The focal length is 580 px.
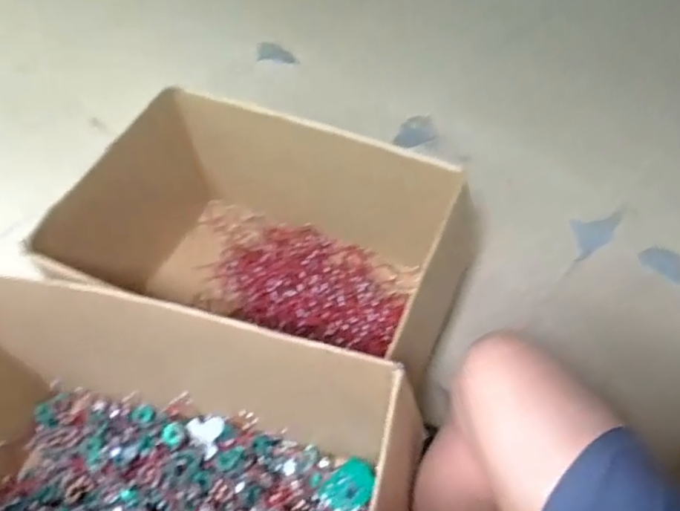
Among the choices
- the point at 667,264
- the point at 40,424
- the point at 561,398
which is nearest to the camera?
the point at 561,398

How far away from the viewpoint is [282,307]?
1138 mm

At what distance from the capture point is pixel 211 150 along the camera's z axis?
1223 millimetres

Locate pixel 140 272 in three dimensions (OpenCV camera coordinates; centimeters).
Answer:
(-41.1, 3.6, 119.0)

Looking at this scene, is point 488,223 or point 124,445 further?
point 488,223

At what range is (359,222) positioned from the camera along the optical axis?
3.996 ft

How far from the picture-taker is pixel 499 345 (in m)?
0.568

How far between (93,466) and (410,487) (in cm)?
58.3

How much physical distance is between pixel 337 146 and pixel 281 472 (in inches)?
23.43

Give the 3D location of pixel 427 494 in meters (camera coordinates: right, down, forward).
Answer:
(0.102, 0.279, 0.675)

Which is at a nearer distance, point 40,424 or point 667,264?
point 40,424

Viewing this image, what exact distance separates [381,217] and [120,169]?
1.642 ft

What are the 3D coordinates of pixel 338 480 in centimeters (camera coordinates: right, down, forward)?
(-0.2, 37.5, 96.1)

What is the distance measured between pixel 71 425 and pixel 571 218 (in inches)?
44.88

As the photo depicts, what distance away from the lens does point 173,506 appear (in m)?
0.900

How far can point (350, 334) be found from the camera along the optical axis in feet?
3.598

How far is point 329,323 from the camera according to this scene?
1.114 m

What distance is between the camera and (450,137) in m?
1.517

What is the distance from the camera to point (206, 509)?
90.1 centimetres

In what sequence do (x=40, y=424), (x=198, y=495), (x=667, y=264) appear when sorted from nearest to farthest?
(x=198, y=495) < (x=40, y=424) < (x=667, y=264)

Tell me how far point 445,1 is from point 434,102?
47.1cm

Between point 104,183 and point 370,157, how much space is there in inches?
18.90

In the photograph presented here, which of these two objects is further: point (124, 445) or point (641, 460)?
point (124, 445)
